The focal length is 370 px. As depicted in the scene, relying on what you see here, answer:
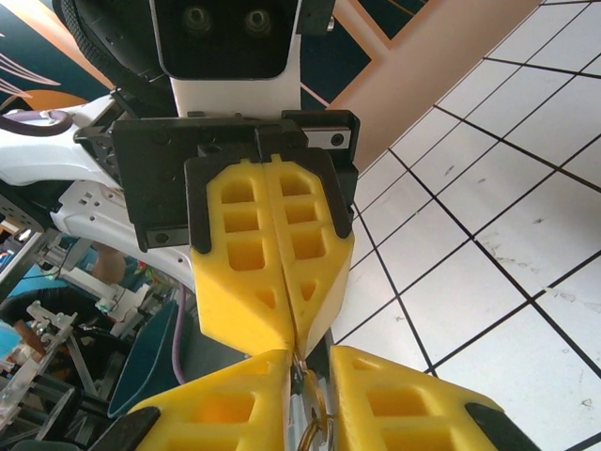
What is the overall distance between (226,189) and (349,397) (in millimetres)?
79

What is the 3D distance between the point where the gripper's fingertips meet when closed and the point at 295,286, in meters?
0.022

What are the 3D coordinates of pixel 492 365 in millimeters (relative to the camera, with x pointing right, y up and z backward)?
(150, -106, -287)

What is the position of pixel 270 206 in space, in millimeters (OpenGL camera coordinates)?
(-9, 7, -119)

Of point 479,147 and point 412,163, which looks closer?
point 479,147

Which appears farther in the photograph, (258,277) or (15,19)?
(15,19)

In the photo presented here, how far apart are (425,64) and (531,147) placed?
0.319m

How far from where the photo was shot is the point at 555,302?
0.279m

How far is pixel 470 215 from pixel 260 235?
1.144 feet

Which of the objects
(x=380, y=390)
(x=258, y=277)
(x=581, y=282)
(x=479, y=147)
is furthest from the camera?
(x=479, y=147)

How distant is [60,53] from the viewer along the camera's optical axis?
60.6 centimetres

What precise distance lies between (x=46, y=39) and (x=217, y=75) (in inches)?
25.86

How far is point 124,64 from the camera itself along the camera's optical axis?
7.33 inches

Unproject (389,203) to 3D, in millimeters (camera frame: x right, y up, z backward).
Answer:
(129, 38, -537)

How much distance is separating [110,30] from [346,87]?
1.782 feet

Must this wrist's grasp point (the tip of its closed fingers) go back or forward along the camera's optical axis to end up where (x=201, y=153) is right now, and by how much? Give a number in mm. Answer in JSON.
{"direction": "forward", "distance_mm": 46}

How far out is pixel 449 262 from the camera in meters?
0.384

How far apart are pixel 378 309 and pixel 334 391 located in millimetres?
360

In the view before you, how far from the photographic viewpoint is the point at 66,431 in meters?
2.051

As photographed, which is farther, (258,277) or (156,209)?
(156,209)

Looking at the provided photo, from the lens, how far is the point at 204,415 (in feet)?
0.226

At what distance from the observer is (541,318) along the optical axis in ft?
0.918

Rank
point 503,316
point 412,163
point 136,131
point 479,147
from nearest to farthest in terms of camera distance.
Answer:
point 136,131, point 503,316, point 479,147, point 412,163

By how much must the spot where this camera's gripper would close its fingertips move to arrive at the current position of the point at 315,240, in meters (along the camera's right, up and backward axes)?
(0.003, 0.031, -0.025)

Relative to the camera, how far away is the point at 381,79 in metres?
0.653

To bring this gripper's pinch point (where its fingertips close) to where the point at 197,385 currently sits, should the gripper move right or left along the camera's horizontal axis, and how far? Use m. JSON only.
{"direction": "left", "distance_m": 0.022}

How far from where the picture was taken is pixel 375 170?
24.93 inches
